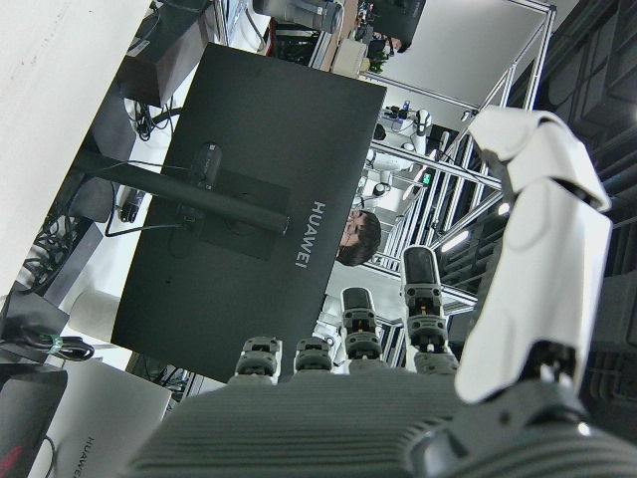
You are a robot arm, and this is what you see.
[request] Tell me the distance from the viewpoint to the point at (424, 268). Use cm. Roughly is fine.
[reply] About 22 centimetres
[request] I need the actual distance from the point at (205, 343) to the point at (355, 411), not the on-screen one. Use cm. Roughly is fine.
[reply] About 67 centimetres
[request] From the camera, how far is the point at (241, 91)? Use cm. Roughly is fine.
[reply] About 77 centimetres
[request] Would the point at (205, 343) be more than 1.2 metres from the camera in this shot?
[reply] Nope
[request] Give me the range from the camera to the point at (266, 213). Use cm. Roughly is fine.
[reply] About 67 centimetres
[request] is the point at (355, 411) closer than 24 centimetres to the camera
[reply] Yep
